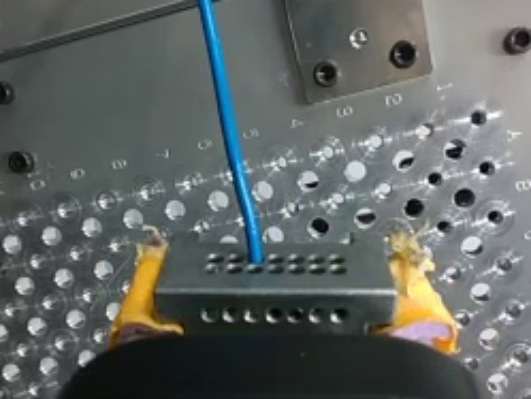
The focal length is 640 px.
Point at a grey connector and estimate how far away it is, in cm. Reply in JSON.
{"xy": [271, 293], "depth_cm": 10.9}
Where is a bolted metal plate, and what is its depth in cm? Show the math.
Location: (350, 26)
Edge pixels: (294, 36), (423, 11)
Span in pixels = √((423 - 294)² + (36 - 11)²) = 131 px
Real span ≈ 5.1 cm
Depth = focal length · real span / span in pixels = 640 · 5.1 / 131 = 24.9 cm
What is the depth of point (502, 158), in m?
0.257
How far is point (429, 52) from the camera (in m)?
0.248
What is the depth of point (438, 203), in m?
0.264
